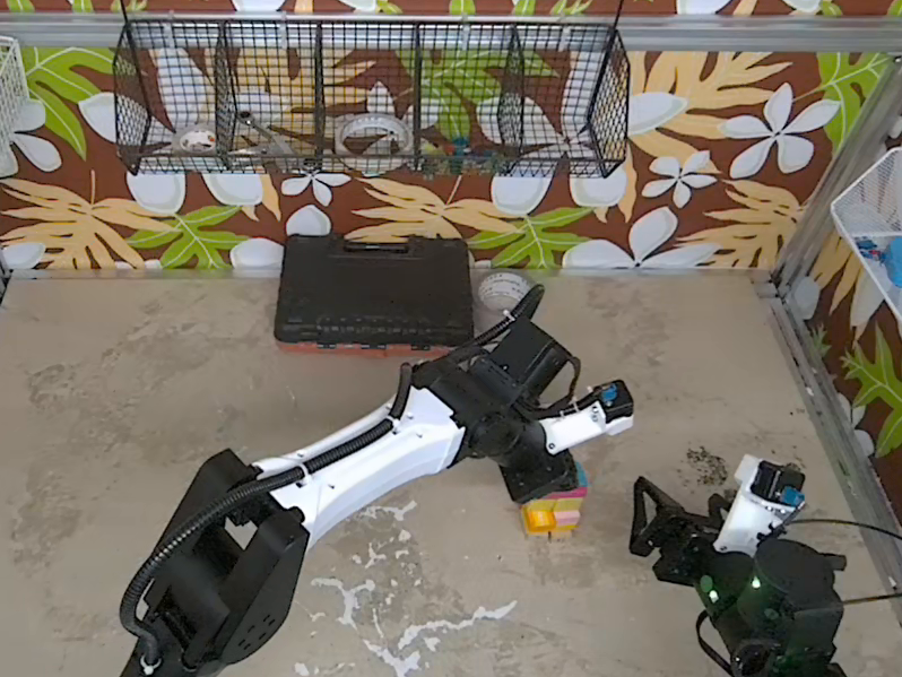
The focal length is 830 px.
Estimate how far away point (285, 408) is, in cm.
108.6
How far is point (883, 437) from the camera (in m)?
1.057
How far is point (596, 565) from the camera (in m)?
0.945
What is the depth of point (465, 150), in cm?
98.0
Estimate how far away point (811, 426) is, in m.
1.072
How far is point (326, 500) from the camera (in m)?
0.576
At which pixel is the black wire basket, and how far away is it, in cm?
(228, 80), 98.8 cm
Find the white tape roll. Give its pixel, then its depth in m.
(369, 133), 1.008 m
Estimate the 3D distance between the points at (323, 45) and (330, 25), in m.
0.029
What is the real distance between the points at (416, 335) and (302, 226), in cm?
25.2
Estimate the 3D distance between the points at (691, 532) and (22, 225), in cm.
98.0
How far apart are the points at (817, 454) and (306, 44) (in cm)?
80.3
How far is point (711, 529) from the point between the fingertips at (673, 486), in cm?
10.3
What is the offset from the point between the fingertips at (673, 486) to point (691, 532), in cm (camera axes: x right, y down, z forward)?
-2.4, 2.6, -10.2
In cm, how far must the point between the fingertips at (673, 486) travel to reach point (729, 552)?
11.0
